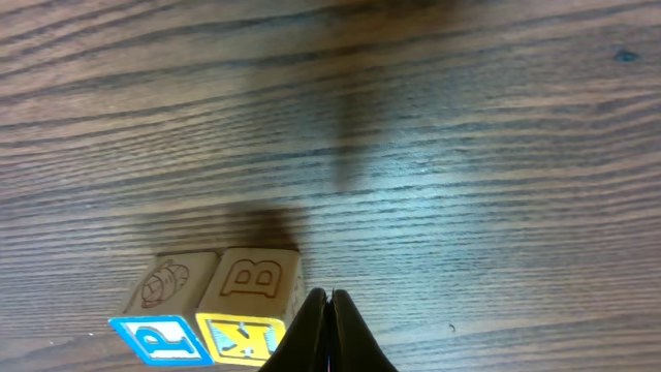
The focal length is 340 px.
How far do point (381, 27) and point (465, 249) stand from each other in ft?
0.26

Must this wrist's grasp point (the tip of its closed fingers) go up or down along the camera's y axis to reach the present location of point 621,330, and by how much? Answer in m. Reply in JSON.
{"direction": "down", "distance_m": 0.023}

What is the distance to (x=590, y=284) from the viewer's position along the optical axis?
0.12m

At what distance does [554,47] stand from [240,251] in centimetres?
11.7

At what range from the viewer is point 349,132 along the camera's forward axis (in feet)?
0.33

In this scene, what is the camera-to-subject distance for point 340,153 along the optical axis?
0.338 ft

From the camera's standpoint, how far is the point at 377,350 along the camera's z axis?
60 mm

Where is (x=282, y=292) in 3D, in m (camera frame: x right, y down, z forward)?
(-0.015, 0.036, 0.111)

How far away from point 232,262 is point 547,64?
0.377ft

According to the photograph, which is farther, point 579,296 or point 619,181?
point 579,296

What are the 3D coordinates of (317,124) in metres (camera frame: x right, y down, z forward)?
(-0.003, -0.018, 0.099)

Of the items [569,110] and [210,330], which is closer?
[569,110]

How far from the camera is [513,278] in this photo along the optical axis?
124mm

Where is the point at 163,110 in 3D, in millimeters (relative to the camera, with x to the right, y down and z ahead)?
(-50, -23, 102)

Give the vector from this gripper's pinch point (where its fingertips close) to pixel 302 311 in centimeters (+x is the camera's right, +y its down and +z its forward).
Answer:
(-0.6, -0.5, -1.7)

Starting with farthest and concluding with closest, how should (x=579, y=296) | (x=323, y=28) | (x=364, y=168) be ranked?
(x=579, y=296), (x=364, y=168), (x=323, y=28)

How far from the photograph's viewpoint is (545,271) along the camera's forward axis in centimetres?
12.0

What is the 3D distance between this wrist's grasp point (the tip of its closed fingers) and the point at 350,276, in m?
0.04

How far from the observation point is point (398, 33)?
83mm

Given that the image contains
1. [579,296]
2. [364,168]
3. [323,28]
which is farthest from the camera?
[579,296]

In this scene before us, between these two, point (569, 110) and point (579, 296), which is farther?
point (579, 296)

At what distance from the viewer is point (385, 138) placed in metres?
0.10

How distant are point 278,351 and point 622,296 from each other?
0.13m

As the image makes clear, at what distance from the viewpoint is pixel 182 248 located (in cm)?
13.4

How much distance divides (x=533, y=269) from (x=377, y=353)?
0.09m

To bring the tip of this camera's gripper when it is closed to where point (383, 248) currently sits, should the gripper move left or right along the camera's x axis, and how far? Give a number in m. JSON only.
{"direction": "right", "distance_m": 0.021}
